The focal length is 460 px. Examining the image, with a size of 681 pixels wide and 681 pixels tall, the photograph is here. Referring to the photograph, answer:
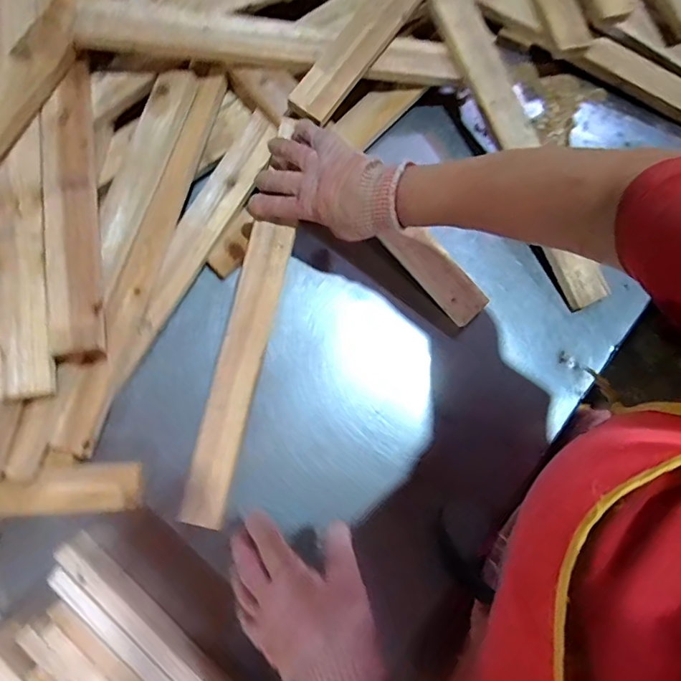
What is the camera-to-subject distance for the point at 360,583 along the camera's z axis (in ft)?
1.324

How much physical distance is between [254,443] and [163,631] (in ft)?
0.707

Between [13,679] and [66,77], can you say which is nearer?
[13,679]

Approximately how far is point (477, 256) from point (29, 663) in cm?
69.9

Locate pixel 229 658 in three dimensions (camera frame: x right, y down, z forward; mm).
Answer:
(-128, 367, 533)

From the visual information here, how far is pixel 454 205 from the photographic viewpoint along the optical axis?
0.417m

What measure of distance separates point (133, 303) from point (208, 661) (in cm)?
41.2

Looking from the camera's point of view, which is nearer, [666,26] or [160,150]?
[160,150]

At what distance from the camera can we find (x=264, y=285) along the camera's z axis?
553 mm

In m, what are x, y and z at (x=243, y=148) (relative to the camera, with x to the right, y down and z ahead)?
(-0.127, -0.251, 0.601)

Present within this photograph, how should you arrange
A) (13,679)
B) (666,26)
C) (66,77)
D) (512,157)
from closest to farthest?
1. (512,157)
2. (13,679)
3. (66,77)
4. (666,26)

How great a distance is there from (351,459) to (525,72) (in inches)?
24.19

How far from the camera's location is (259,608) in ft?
1.325

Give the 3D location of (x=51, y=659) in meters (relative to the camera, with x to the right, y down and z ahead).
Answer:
(-0.294, 0.325, 0.469)

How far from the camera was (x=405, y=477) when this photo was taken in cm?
56.8

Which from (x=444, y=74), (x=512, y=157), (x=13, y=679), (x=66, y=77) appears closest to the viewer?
(x=512, y=157)

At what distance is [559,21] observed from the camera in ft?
2.208

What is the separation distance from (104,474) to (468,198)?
0.492 metres

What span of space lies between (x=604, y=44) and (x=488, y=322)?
456 mm

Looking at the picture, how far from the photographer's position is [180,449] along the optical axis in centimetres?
57.5

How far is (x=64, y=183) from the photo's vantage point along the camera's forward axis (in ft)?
1.694

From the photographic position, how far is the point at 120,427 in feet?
1.819

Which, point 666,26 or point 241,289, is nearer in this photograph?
point 241,289
